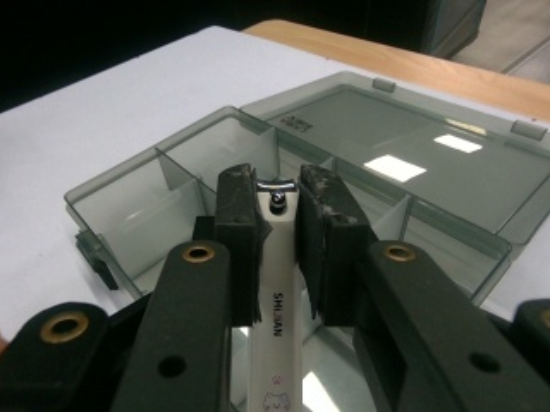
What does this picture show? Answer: A black gripper is holding a white nail clipper with a cartoon cat on it, in front of an open see-through organizer on a white surface.
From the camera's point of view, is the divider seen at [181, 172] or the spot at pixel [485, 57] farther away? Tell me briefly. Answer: Farther: the spot at pixel [485, 57]
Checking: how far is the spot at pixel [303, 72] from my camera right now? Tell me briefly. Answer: Somewhere near 387 mm.
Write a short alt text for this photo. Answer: A black robotic gripper holds a white nail clipper above an open, clear compartment box.
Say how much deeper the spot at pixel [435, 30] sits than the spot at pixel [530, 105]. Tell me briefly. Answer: Roughly 1179 mm.
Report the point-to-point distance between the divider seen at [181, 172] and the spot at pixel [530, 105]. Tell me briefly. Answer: Close to 315 mm.
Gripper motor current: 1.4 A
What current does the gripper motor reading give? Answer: 1.4 A
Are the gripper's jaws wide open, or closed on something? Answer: Closed on something
